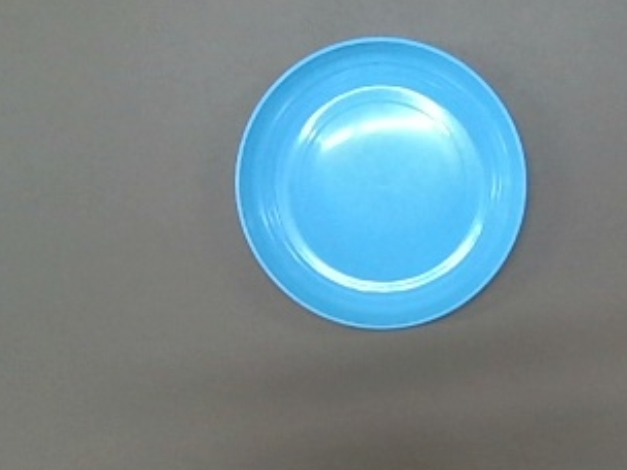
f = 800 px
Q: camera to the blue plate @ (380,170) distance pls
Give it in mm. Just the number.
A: 558
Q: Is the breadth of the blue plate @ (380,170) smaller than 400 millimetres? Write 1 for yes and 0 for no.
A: 1
